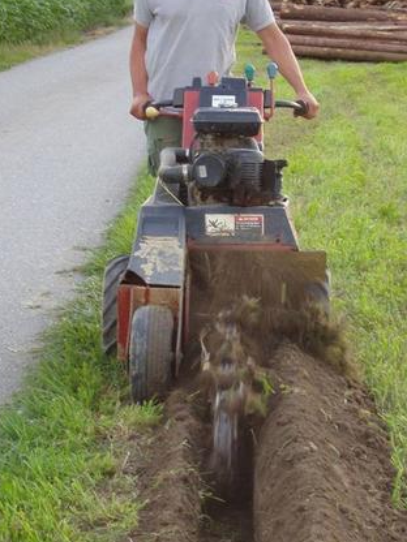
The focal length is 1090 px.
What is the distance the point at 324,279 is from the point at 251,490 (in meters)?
1.06

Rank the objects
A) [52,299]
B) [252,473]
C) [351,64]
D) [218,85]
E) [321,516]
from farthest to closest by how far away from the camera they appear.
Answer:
[351,64] > [52,299] > [218,85] > [252,473] > [321,516]

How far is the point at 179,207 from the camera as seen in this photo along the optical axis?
15.5ft

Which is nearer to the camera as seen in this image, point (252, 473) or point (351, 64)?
point (252, 473)

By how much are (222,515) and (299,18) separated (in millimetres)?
17604

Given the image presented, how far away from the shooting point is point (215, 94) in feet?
15.7

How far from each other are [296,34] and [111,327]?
16.0m

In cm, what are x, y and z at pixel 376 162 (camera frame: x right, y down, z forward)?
(154, -97, 970)

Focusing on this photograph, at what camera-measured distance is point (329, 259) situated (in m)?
6.56

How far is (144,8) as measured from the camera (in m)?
5.32

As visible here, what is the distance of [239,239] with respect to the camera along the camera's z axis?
4.68m

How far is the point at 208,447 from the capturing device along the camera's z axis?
13.8 feet

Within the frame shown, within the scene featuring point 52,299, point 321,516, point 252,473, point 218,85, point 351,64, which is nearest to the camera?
point 321,516

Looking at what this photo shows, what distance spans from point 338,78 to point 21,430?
12773mm

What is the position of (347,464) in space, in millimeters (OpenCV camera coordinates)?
(515, 691, 3935)

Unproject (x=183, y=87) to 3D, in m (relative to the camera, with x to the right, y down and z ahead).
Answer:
(-0.09, -0.85, 5.02)

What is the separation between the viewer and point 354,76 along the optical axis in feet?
54.5

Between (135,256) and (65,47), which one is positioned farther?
(65,47)

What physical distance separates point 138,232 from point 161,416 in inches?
30.7

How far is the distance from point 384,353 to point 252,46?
1701 cm

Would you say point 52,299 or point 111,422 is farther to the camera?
point 52,299

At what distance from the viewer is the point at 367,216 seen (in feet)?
25.0

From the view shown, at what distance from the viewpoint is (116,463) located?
405 centimetres
